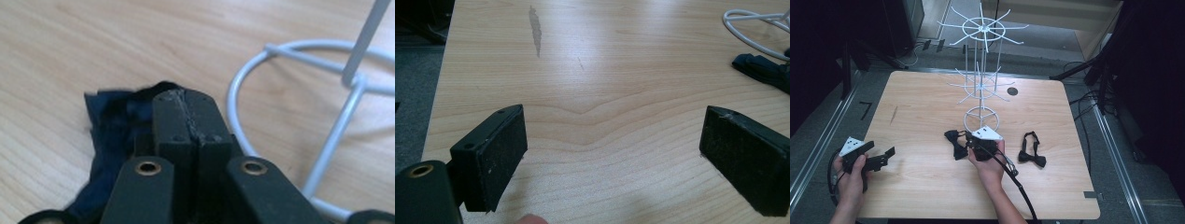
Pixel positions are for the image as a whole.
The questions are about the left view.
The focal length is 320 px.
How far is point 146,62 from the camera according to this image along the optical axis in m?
0.229

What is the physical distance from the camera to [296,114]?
7.91 inches

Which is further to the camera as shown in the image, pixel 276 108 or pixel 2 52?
pixel 2 52

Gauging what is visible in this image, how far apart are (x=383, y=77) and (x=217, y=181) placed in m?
0.188

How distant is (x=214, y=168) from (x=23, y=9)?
277 millimetres

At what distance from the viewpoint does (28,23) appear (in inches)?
10.27

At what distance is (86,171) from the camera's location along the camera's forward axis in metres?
0.169

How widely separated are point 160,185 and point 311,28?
0.759 ft

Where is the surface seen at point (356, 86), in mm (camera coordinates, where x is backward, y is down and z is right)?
(-176, -14, 81)

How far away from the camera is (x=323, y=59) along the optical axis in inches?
9.27

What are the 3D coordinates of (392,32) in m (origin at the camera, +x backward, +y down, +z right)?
(-0.259, -0.060, 0.145)

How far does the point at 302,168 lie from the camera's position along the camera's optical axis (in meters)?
0.177

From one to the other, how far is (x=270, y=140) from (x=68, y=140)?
11.6 centimetres

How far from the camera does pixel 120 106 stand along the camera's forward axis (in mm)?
177

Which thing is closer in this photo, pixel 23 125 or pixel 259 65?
pixel 23 125

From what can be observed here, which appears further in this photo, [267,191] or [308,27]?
[308,27]

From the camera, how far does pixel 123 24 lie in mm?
260

